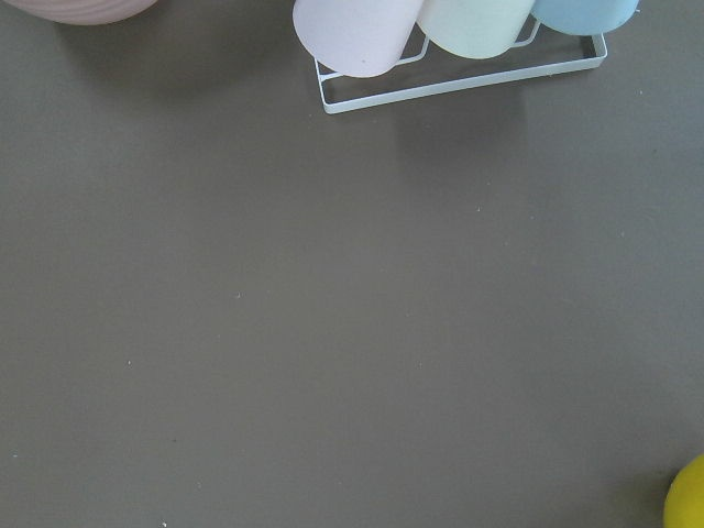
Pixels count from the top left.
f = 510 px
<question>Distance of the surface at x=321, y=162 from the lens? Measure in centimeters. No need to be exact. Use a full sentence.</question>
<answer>The camera is separated from the surface at x=321, y=162 by 41 centimeters.</answer>
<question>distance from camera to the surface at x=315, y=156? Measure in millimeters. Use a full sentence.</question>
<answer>From the lens, the surface at x=315, y=156 is about 410 millimeters away.</answer>
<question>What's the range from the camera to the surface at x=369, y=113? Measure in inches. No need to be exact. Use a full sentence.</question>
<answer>Along the camera's viewing axis, the surface at x=369, y=113 is 16 inches out.</answer>
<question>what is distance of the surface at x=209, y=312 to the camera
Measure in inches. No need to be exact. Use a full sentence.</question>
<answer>In this image, the depth of the surface at x=209, y=312 is roughly 15 inches.</answer>
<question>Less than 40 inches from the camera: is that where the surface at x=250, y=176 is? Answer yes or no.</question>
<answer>yes</answer>
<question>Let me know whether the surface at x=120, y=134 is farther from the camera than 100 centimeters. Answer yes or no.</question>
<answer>no</answer>
